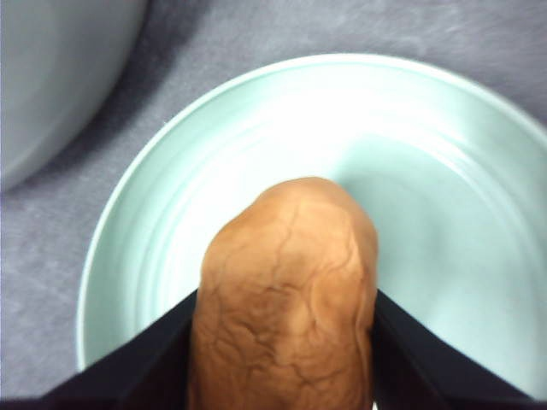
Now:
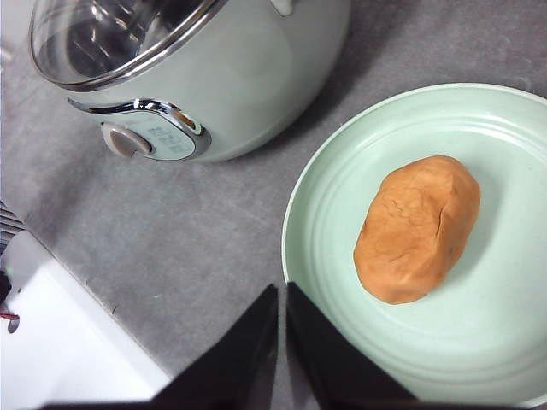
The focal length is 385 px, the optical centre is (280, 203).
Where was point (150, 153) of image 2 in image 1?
out of view
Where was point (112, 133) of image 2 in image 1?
out of view
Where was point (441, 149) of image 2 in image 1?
[312, 159]
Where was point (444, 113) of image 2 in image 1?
[310, 102]
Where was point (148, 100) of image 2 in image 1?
out of view
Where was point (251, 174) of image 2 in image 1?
[35, 216]
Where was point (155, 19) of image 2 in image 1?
out of view
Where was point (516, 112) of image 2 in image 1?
[412, 97]
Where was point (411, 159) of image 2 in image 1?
[272, 177]
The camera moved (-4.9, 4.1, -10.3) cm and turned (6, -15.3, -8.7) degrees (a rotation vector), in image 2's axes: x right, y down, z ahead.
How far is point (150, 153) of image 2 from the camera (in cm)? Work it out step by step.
In image 1: out of view, so can't triangulate
Depth by eye ~ 31.2 cm
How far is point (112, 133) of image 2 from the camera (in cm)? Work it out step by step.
In image 1: out of view, so can't triangulate
Depth by eye ~ 28.7 cm
